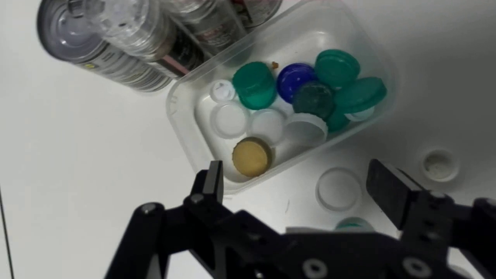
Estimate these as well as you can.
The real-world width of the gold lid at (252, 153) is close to 3.8 centimeters.
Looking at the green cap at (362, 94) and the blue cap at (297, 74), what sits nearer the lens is the green cap.
